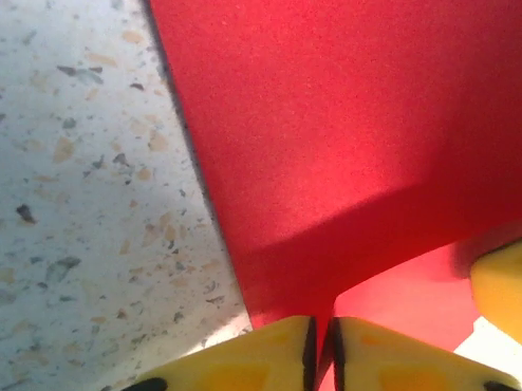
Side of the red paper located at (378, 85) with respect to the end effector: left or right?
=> right
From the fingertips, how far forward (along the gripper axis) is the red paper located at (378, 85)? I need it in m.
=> 0.042 m
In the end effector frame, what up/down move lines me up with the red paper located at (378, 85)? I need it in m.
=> up 0.047 m
